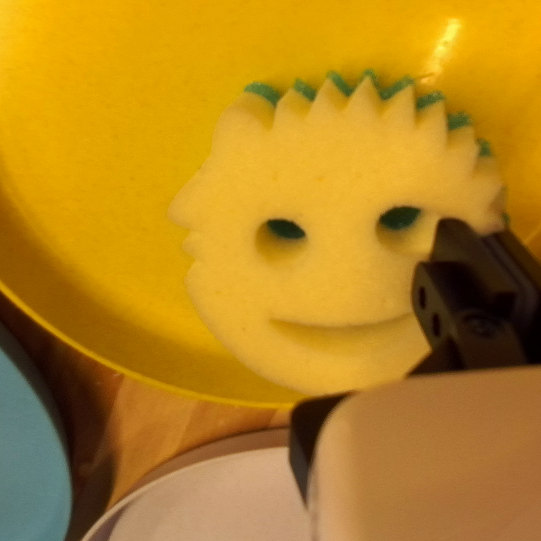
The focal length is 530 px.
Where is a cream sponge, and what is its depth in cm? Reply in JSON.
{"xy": [316, 198], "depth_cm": 15.0}
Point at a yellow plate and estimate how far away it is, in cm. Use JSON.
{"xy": [63, 96], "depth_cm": 18.0}
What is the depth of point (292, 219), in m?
0.154
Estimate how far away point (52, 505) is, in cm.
26.6
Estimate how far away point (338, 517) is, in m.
0.064
